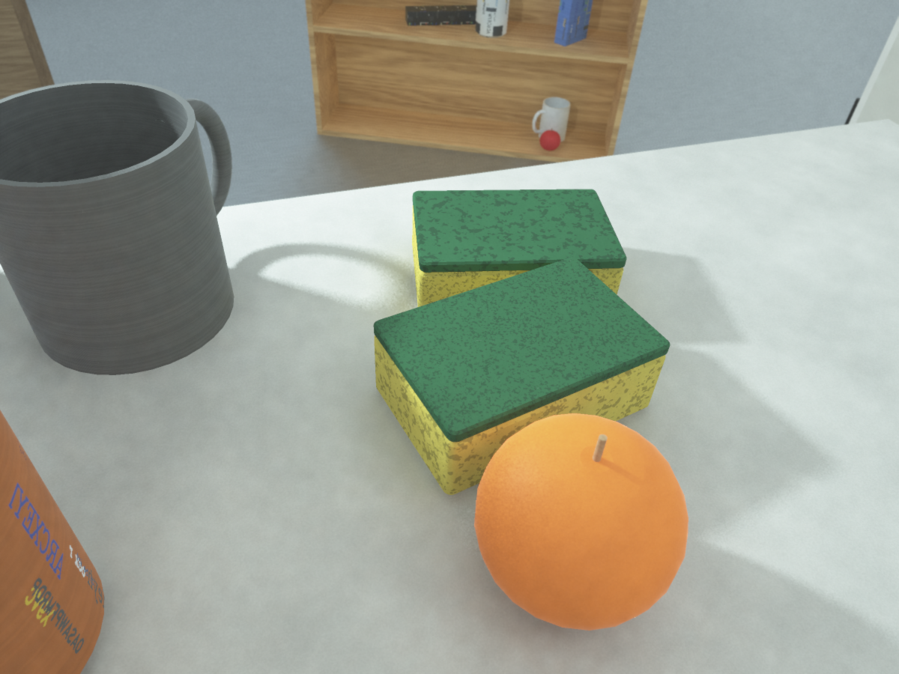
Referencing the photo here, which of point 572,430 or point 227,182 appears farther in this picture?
point 227,182

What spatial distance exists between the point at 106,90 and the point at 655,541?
0.296 m

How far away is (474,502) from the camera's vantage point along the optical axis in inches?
10.70

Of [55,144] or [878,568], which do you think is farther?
[55,144]

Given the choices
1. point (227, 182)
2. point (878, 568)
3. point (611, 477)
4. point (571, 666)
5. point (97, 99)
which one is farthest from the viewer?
point (227, 182)

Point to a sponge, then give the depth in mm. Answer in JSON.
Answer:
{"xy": [507, 237], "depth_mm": 343}

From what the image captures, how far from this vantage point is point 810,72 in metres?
2.626

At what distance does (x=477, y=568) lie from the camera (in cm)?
25.1

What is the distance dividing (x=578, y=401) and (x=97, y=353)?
0.208 metres

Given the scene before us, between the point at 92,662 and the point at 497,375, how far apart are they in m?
0.166

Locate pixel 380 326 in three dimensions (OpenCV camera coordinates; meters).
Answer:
(-0.028, -0.004, 0.285)

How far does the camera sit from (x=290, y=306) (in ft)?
1.154

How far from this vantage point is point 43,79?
1305mm

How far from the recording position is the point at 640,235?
413 mm

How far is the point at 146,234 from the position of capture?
0.275 metres

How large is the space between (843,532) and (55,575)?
0.274m

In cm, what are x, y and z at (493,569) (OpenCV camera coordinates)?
(1.4, 7.3, 21.9)

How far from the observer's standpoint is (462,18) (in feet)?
6.289
